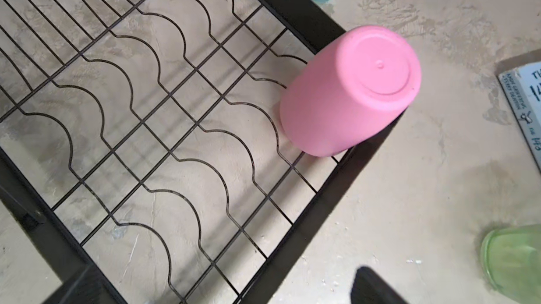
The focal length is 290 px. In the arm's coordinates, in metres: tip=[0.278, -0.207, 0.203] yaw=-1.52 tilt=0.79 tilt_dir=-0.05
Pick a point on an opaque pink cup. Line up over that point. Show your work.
Opaque pink cup: pixel (356, 85)
Where the gripper would land: (207, 243)
Error right in the image ≈ 0.089 m
Error up in the image ≈ 0.096 m
Image right, in the arm's axes = (cos(yaw), sin(yaw)) = (cos(-1.52), sin(-1.52)) = (0.051, -0.999)
Image up, in the arm's axes = (-sin(yaw), cos(yaw)) = (0.999, 0.051)
Move = error right · image right + error up · image up = 0.089 · (0.051, -0.999) + 0.096 · (0.999, 0.051) = (0.100, -0.084) m
Goal = tip + move = (0.278, -0.207) + (0.100, -0.084) = (0.378, -0.291) m
Distance to move = √(0.100² + (-0.084)²) = 0.131 m
Lined up already (within 0.02 m)? 0.131 ≥ 0.02, so no
